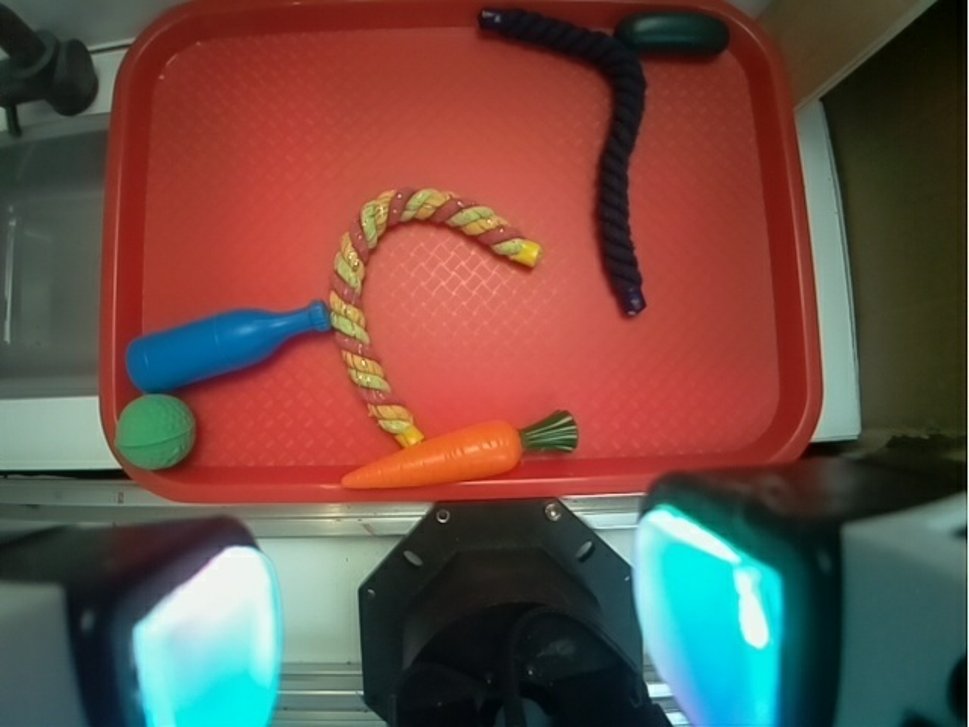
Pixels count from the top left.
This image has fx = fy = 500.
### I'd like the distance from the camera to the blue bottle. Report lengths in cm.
25.6

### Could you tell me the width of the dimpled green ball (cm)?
3.8

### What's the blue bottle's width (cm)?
3.0

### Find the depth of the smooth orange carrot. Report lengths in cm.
25.7

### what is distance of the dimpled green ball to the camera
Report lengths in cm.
24.5

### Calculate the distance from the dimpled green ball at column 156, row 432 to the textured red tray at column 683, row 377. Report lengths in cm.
28.8

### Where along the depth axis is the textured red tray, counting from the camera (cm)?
29.0

